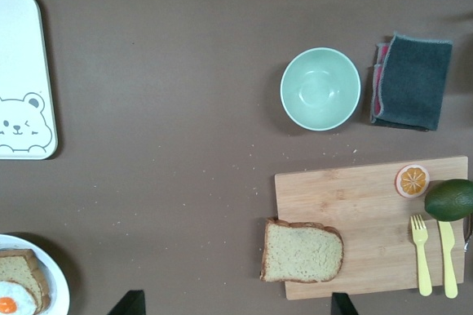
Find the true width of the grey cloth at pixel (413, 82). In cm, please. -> 12.0 cm
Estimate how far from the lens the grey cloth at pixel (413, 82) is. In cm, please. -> 50.3 cm
